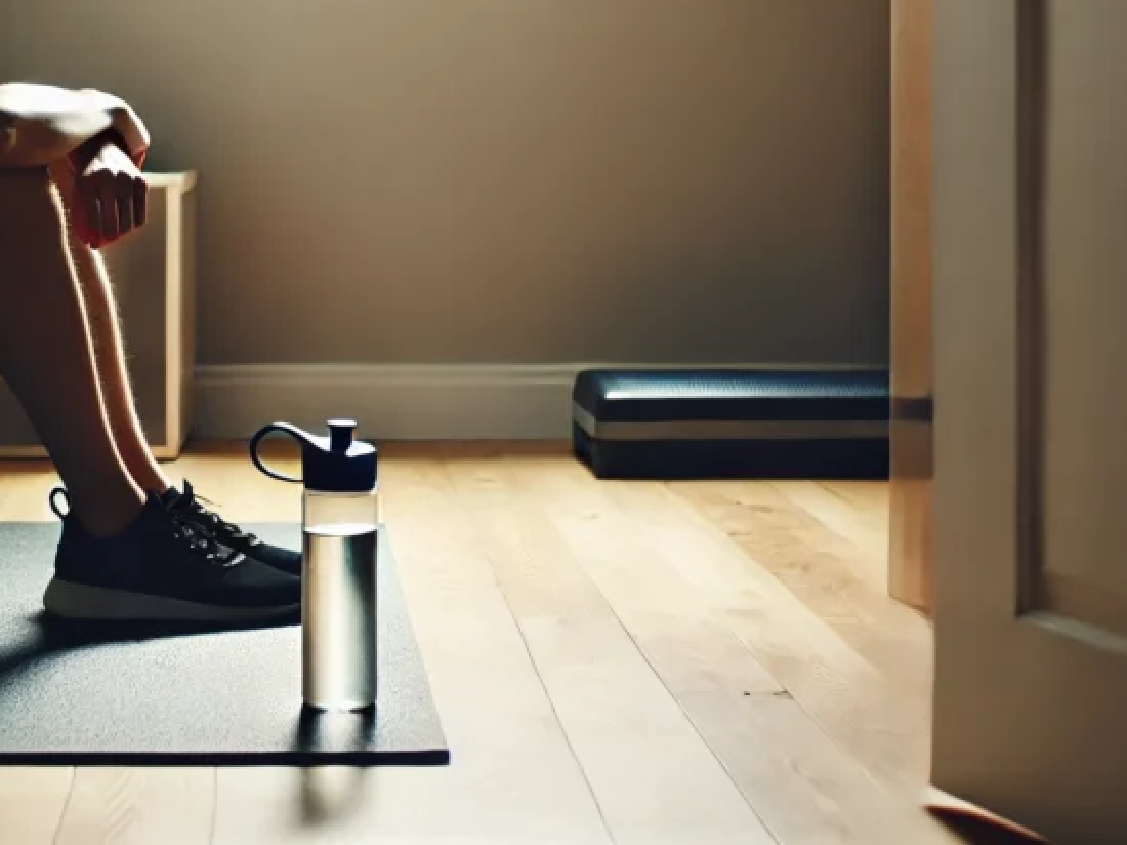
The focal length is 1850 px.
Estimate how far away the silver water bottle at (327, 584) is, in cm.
168.7
